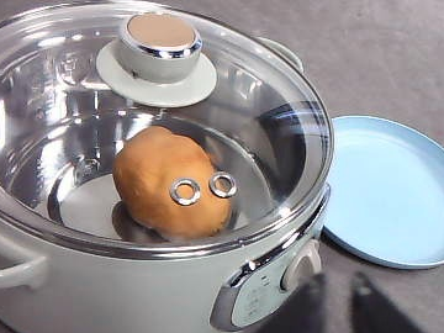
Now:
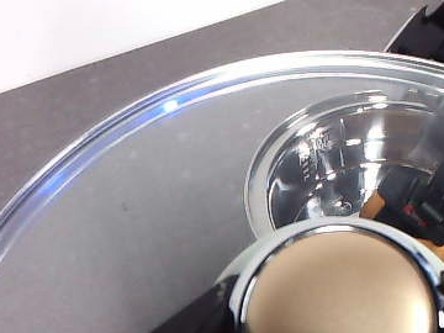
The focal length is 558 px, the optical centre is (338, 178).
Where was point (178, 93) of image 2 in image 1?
out of view
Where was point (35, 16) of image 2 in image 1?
out of view
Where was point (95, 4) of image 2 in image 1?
out of view
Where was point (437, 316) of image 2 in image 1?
moved
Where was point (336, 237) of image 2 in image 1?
moved
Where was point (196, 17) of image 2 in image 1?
out of view
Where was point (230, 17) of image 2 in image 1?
out of view
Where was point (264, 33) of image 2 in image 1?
out of view
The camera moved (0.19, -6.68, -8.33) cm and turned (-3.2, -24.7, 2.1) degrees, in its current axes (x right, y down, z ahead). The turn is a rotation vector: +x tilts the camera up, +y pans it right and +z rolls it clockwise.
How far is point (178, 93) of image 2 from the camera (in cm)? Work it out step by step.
Match in image 1: out of view, so can't triangulate
Depth ≈ 18.8 cm
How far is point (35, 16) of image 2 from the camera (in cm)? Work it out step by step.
Match in image 1: out of view, so can't triangulate
Depth ≈ 73.5 cm
